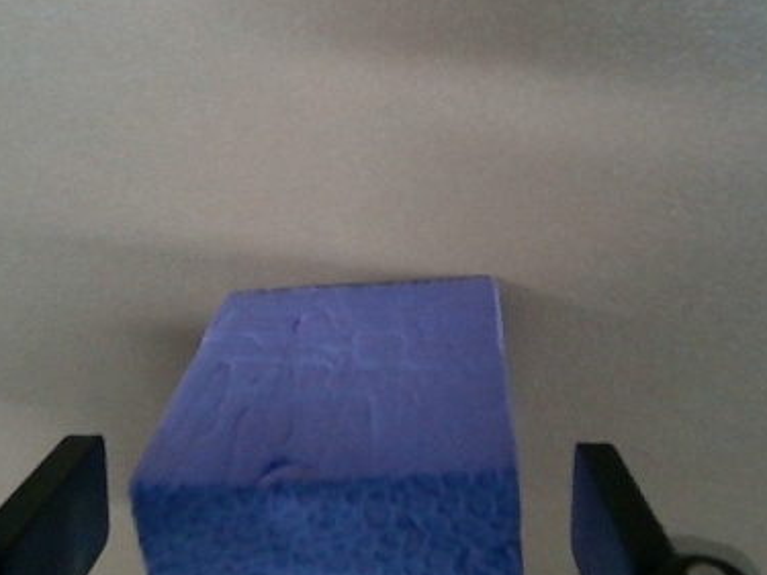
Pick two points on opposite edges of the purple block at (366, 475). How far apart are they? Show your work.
Real size ≈ 5.7 cm
Endpoints: (131, 485), (513, 469)
Apparent size = √((513 - 131)² + (485 - 469)²) = 382 px
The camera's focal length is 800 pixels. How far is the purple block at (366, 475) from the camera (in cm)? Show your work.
Distance from the camera = focal length × real size / apparent size = 800 × 5.7 / 382 = 11.9 cm
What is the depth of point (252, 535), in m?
0.119
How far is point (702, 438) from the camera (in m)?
0.184
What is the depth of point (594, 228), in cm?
16.6
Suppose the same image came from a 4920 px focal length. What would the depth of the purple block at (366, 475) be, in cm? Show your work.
Distance from the camera = focal length × real size / apparent size = 4920 × 5.7 / 382 = 73.4 cm
